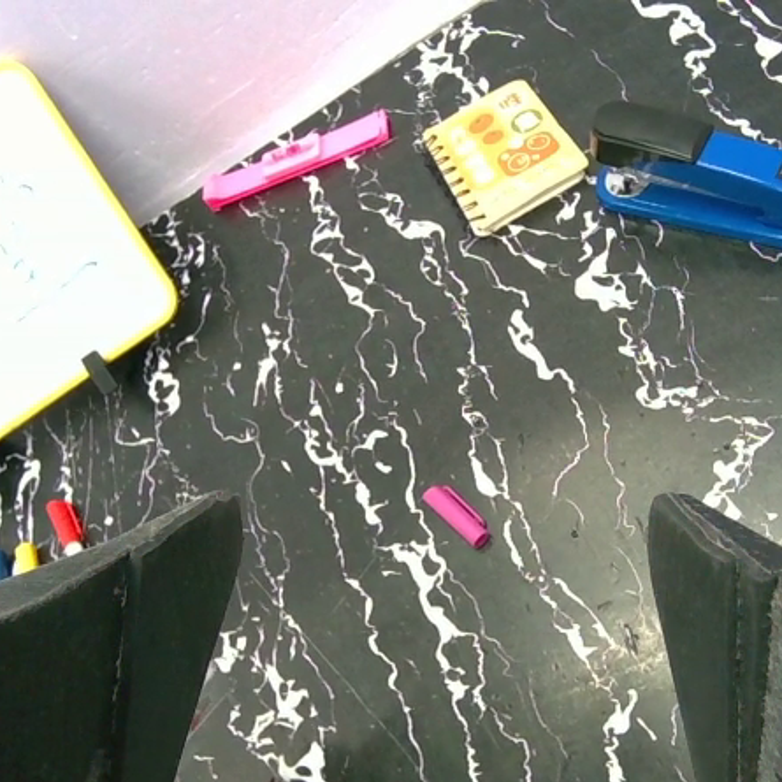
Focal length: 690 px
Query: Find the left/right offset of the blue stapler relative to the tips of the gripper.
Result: It's 14.0 cm right.
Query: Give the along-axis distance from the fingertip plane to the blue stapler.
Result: Approximately 23.3 cm.
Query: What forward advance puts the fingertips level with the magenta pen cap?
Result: About 11.5 cm along the axis.
